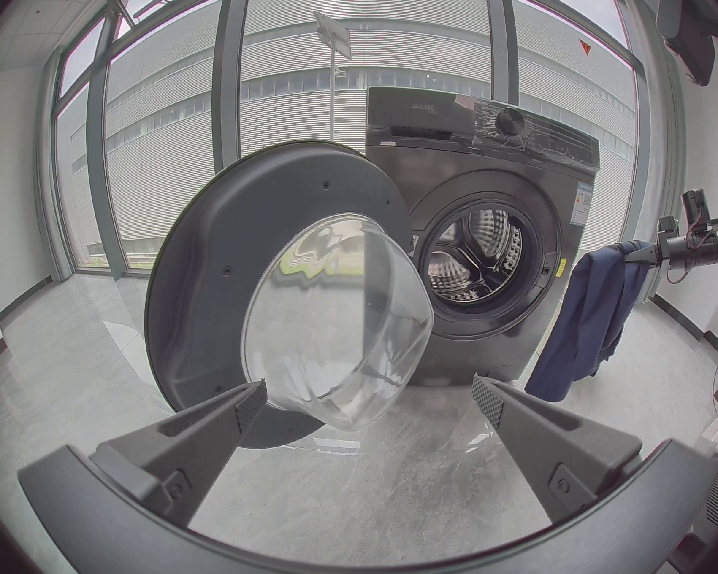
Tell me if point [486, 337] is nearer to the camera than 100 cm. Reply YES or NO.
YES.

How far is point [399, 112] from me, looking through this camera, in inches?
13.2 in.

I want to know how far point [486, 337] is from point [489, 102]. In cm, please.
60.0 cm.

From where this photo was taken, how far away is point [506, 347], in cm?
60.0 cm.

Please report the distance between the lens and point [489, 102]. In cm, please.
30.6 cm.

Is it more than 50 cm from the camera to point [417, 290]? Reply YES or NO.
NO.

